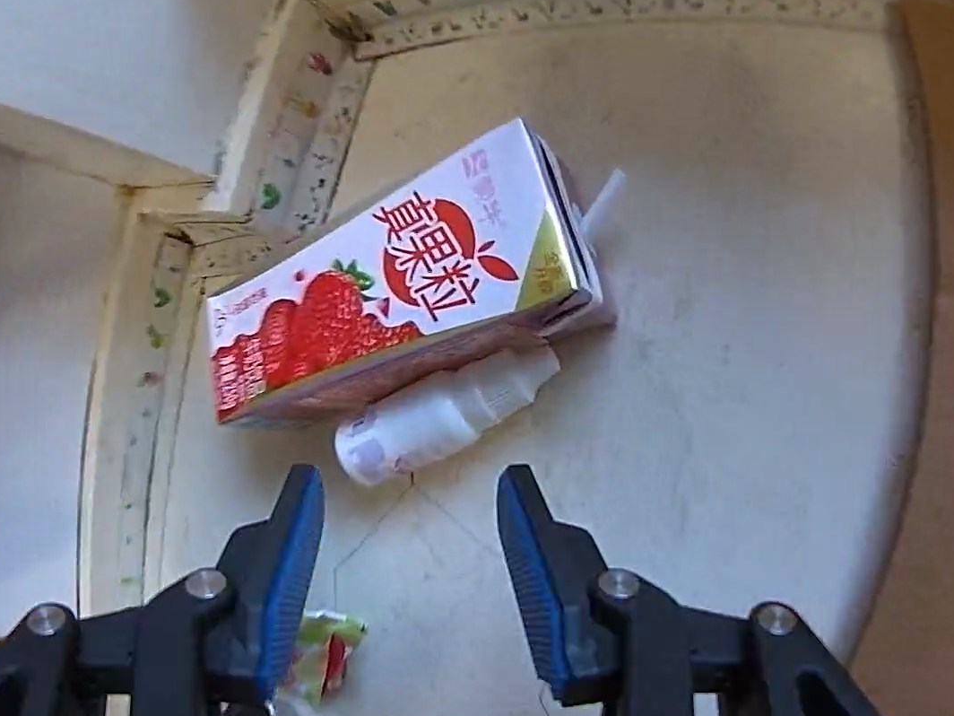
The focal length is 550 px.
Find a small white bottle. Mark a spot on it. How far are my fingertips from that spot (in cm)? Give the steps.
Where the fingertips would meet: pixel (412, 486), depth ≈ 12.9 cm
Small white bottle: pixel (444, 413), depth ≈ 15.5 cm
Forward = object depth - fingertip depth = 15.5 - 12.9 = 2.6 cm
Right of the fingertips ≈ 0.9 cm
Down from the fingertips ≈ -1.4 cm
Distance = √(forward² + right² + down²) = √(2.6² + 0.9² + (-1.4)²) = 3.1 cm
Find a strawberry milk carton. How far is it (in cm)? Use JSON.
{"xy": [469, 263], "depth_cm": 13.4}
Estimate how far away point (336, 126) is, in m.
0.225
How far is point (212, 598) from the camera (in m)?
0.075
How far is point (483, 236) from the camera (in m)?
0.133
